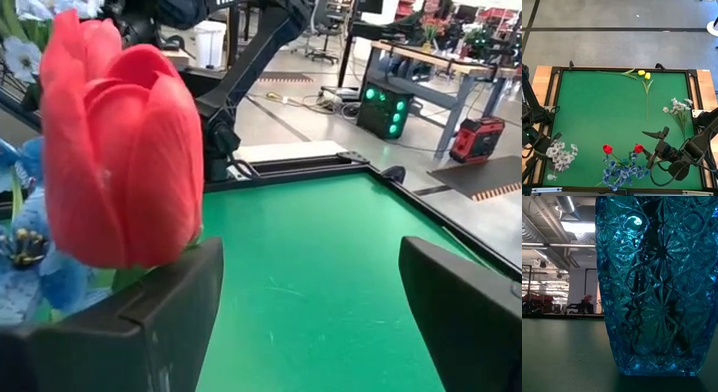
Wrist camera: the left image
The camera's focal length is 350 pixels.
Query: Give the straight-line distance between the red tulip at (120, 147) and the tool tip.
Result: Roughly 2.6 inches.
